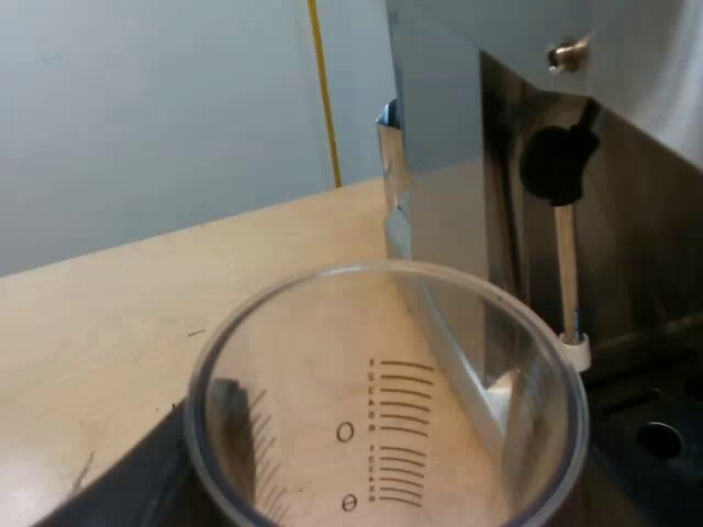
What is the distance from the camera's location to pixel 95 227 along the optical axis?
102.3 centimetres

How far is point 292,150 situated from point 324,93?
0.10 m

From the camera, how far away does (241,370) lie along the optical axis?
104 mm

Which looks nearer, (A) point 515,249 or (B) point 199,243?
(A) point 515,249

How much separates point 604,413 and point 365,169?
856 mm

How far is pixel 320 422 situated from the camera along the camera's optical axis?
120mm

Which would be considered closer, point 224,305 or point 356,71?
point 224,305

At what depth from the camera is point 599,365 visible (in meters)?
0.33

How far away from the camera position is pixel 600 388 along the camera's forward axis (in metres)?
0.32

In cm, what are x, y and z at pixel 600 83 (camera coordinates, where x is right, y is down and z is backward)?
(6.4, -5.2, -17.9)

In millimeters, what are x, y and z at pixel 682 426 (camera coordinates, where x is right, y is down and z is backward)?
(141, 64, -294)

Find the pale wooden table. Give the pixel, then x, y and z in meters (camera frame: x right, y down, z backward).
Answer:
(165, 296), at (-0.148, 0.013, -0.507)

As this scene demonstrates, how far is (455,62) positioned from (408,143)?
0.311 feet

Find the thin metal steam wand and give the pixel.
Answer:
[566, 275]

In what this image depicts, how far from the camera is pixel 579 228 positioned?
0.925 feet

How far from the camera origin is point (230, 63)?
0.95 m

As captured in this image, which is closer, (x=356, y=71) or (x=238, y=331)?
(x=238, y=331)

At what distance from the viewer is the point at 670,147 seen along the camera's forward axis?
157 mm

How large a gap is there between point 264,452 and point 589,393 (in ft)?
0.78
